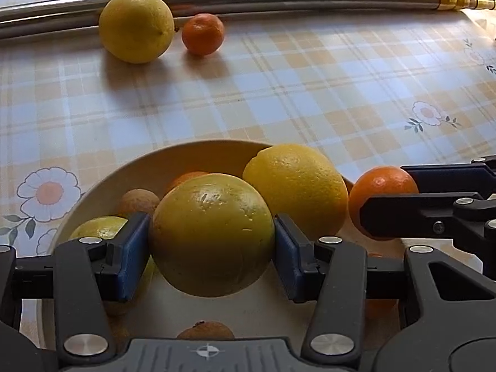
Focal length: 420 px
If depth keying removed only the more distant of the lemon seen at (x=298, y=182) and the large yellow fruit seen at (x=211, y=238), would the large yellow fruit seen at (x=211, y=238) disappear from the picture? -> no
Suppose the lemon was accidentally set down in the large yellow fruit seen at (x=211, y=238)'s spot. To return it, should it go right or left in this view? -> right
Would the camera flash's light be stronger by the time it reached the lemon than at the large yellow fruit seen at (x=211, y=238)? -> no
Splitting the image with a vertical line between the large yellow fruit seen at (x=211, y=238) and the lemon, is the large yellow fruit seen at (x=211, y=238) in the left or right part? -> left
